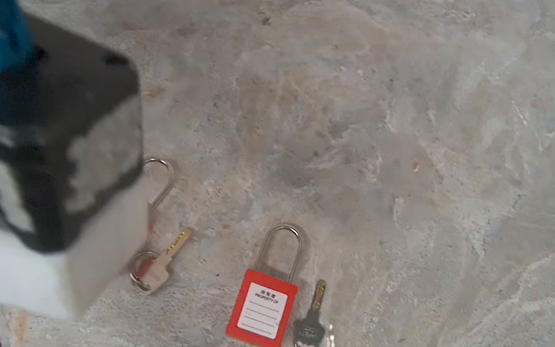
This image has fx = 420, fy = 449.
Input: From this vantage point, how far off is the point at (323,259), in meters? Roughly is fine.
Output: approx. 0.32 m
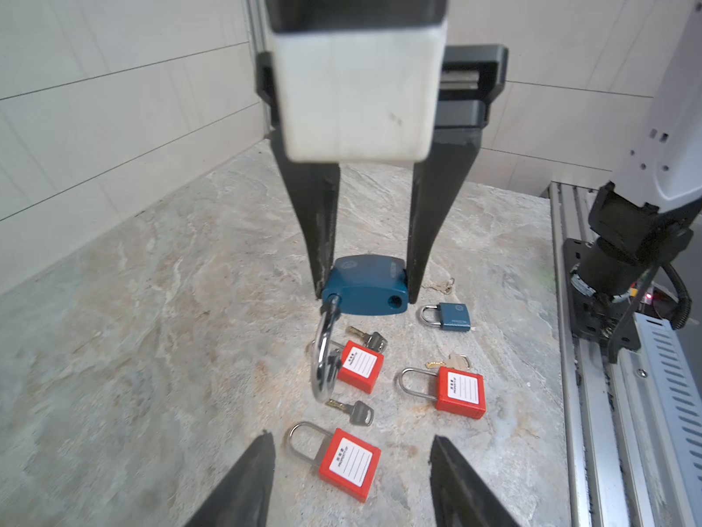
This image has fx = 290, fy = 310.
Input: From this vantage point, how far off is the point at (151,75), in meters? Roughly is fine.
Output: approx. 0.56 m
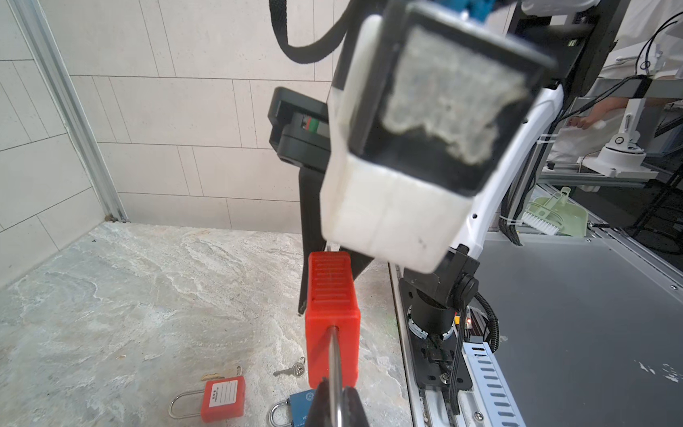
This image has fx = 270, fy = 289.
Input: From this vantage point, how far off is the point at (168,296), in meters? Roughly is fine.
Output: approx. 0.46 m
